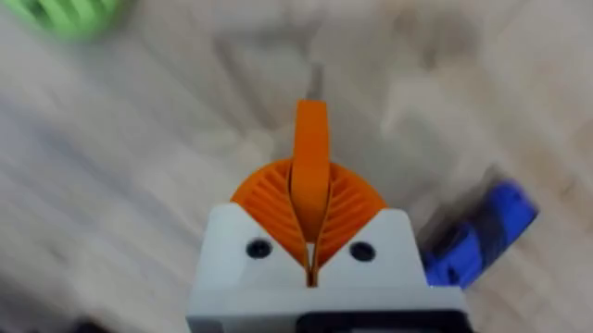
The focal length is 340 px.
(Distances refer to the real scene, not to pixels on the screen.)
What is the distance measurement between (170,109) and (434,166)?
23.5 cm

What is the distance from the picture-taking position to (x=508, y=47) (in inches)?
10.74

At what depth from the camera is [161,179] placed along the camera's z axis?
0.980 ft

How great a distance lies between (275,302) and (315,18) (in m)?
0.22

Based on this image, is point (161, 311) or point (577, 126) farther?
point (161, 311)

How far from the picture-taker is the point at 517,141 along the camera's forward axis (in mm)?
302

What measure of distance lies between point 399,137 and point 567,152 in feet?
0.52

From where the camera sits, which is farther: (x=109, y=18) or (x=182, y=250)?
(x=182, y=250)

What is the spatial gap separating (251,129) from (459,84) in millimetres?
177

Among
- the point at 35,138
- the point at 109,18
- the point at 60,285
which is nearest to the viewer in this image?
the point at 109,18

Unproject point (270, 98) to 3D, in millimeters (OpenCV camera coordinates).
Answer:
(-25, -52, 279)

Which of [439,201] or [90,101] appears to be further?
[439,201]

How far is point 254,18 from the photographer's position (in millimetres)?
256

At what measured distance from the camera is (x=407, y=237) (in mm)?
130

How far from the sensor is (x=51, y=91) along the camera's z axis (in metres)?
0.27

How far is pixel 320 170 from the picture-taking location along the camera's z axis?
0.17 m

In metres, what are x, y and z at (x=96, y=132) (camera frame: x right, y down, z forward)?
(-0.170, -0.024, 0.282)

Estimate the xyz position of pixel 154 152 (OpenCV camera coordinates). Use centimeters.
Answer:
(-12.5, -0.8, 29.0)

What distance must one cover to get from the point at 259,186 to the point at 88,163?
0.676 feet

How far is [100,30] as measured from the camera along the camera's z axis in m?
0.26

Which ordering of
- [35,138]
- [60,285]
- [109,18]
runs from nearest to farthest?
[109,18]
[35,138]
[60,285]

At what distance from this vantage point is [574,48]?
0.28 metres

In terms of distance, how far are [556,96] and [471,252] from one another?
6.01 inches
